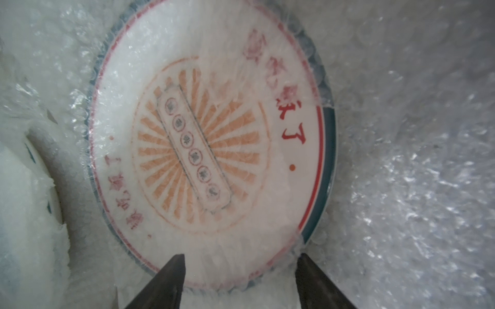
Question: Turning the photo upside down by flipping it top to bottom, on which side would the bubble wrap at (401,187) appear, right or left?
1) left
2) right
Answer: 2

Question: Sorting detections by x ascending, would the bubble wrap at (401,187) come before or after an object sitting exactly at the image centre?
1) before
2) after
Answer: 2

